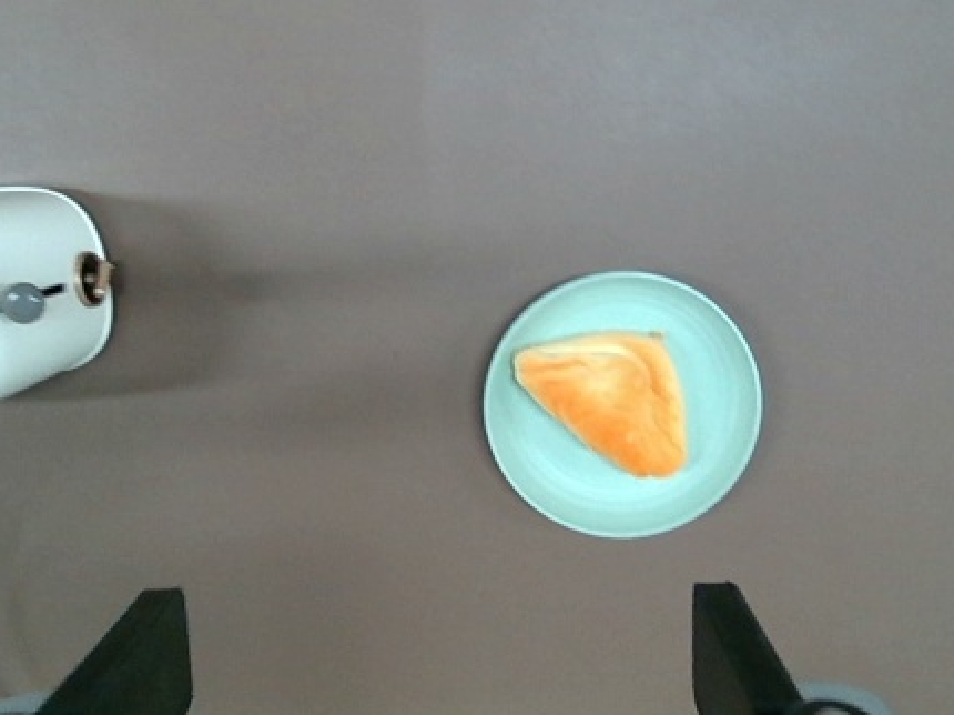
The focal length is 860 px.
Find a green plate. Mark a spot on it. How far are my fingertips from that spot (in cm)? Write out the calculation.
Where the fingertips would meet: pixel (448, 578), depth ≈ 15.5 cm
Green plate: pixel (560, 476), depth ≈ 63.9 cm
Forward = object depth − fingertip depth = 63.9 − 15.5 = 48.4 cm
Right of the fingertips ≈ 5.3 cm
Down from the fingertips ≈ 9.0 cm
Total distance = √(forward² + right² + down²) = √(48.4² + 5.3² + 9.0²) = 49.5 cm
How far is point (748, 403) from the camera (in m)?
0.623
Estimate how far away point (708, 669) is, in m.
0.130
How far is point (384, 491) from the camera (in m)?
0.658
